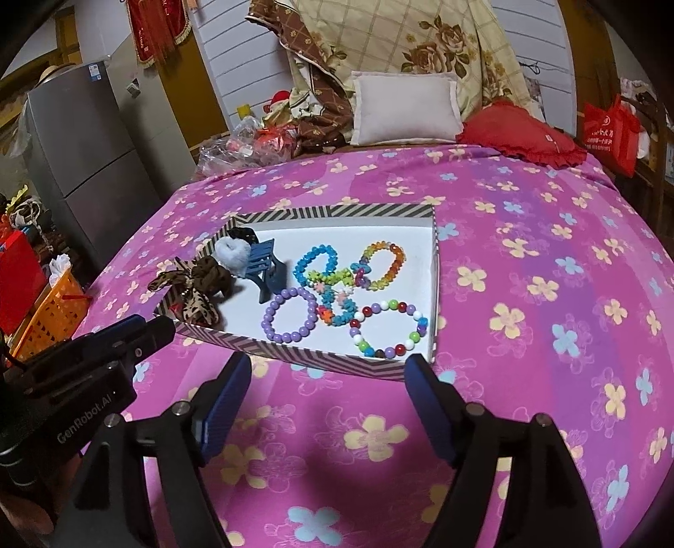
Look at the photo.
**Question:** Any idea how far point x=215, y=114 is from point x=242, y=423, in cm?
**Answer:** 145.5 cm

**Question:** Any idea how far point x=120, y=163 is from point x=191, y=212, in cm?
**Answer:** 94.7 cm

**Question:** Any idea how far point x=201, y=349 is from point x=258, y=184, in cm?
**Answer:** 51.3 cm

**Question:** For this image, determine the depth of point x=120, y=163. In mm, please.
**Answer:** 963 mm

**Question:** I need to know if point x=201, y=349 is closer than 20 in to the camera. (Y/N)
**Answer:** Y

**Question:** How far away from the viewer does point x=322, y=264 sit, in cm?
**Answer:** 32.2 cm

